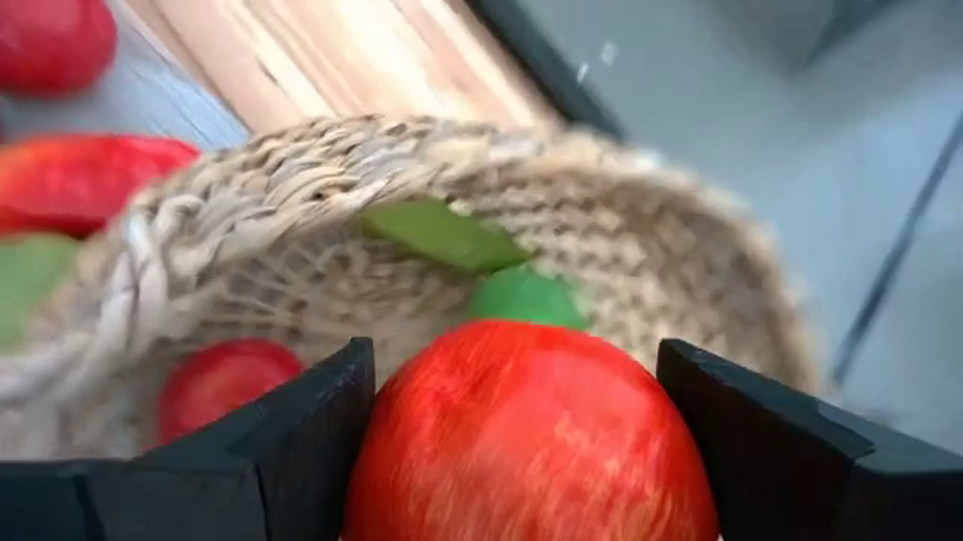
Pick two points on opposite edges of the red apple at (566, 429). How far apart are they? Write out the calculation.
True size: about 5.6 cm
Opposite edges: (367, 429), (688, 429)
Size in pixels = 688 - 367 = 321 px
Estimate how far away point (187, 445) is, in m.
0.06
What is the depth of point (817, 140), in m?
2.18
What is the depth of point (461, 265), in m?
0.34
